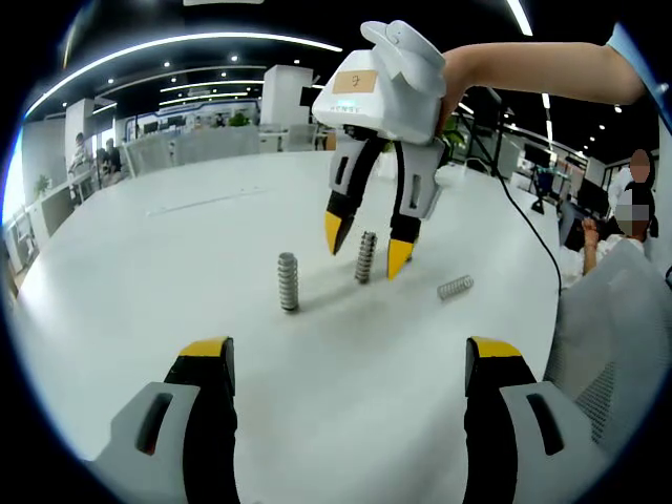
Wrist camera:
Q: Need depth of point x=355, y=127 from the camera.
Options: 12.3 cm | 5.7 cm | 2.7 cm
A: 12.3 cm
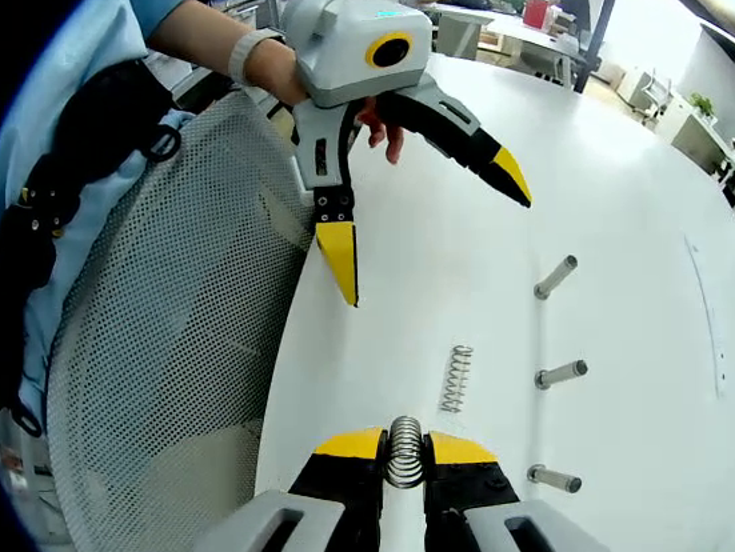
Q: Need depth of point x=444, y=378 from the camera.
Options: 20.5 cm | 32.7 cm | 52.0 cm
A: 20.5 cm
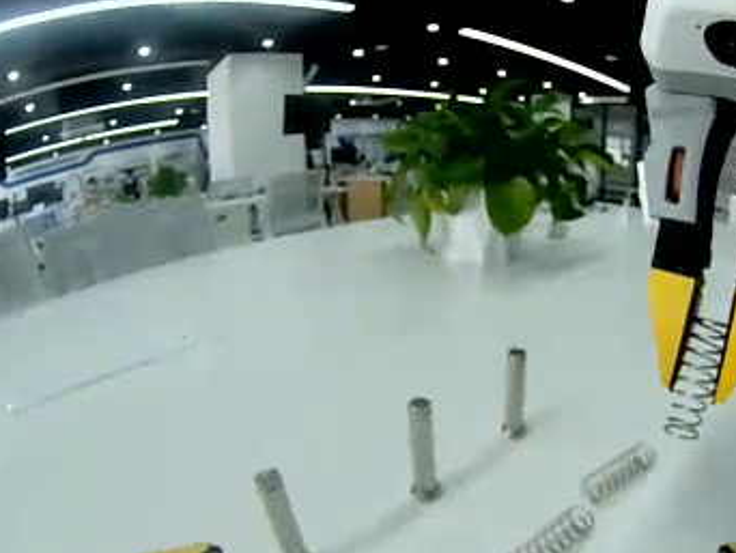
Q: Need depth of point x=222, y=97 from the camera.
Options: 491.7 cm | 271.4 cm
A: 491.7 cm
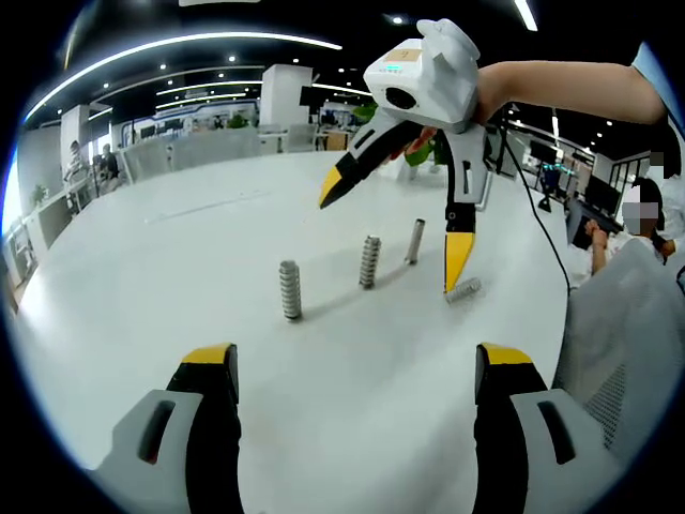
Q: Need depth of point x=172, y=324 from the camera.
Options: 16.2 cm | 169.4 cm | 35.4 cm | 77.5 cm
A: 16.2 cm
